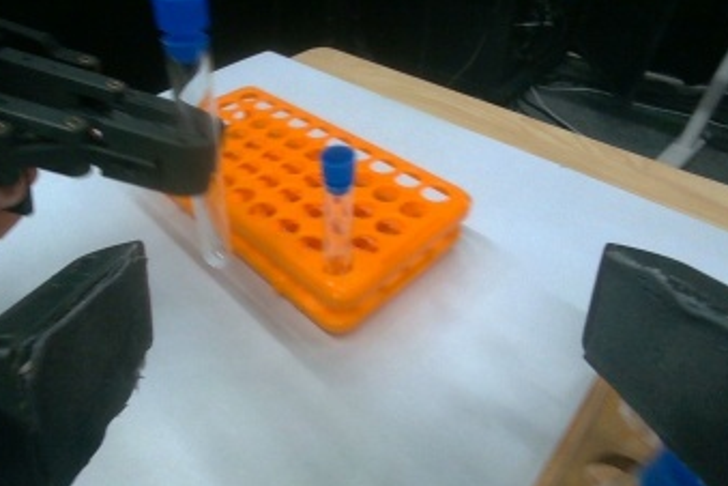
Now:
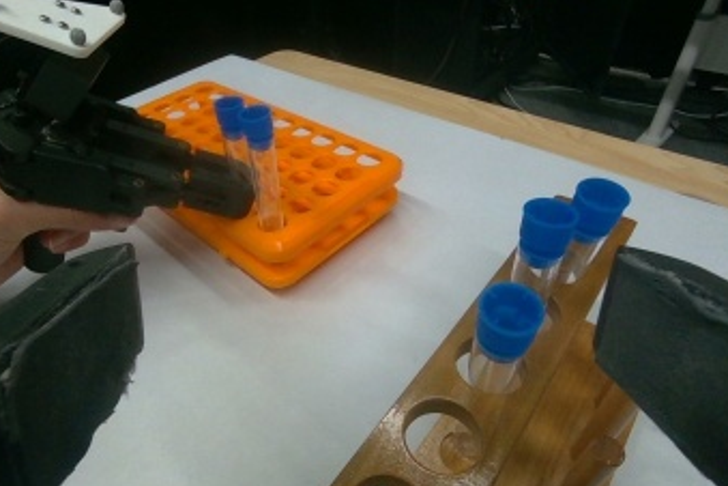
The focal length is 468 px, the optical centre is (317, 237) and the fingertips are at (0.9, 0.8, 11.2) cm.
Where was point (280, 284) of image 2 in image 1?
[339, 329]
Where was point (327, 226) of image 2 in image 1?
[395, 269]
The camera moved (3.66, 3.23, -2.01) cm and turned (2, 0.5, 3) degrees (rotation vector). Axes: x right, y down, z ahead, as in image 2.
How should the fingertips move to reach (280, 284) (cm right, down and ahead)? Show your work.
Same point in image 1: (339, 329)
Lens distortion: small
Without the rotation = (339, 329) rotated by (-2, -0.5, -3) degrees = (340, 345)
Parallax in y = 345 - 284 = 61 px
Pixels from centre = 345 - 237 = 108 px
Depth = (focal length · move down - pixels from centre · move ahead) / parallax = (468 · 3.23 - 108 · (-2.01)) / 61 = (1511.64 - (-217.08)) / 61 = 1728.72 / 61 = 28.3 cm
Right of the camera = (x - centre x) · depth / focal length = (280 - 317) · 28.3 / 468 = -2.2 cm
Down from the camera = (y - centre y) · depth / focal length = (284 - 237) · 28.3 / 468 = 2.8 cm
Offset = (right, down, depth) - fingertips = (-2.2, 2.8, 28.3) - (0.9, 0.8, 11.2) = (-3.1, 2.0, 17.1) cm
Would closing now pinch that exact spot? no
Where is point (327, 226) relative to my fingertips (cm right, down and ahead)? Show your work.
Same point in image 1: (395, 269)
Lens distortion: small
Without the rotation = (395, 269) rotated by (-2, -0.5, -3) degrees = (393, 281)
Parallax in x = 393 - 327 = 66 px
Pixels from centre = 393 - 317 = 76 px
Depth = (focal length · move right - pixels from centre · move ahead) / parallax = (468 · 3.66 - 76 · (-2.01)) / 66 = (1712.88 - (-152.76)) / 66 = 1865.64 / 66 = 28.3 cm
Right of the camera = (x - centre x) · depth / focal length = (327 - 317) · 28.3 / 468 = 0.6 cm
Down from the camera = (y - centre y) · depth / focal length = (226 - 237) · 28.3 / 468 = -0.7 cm
Offset = (right, down, depth) - fingertips = (0.6, -0.7, 28.3) - (0.9, 0.8, 11.2) = (-0.3, -1.5, 17.1) cm
Would closing now pinch that exact spot? no
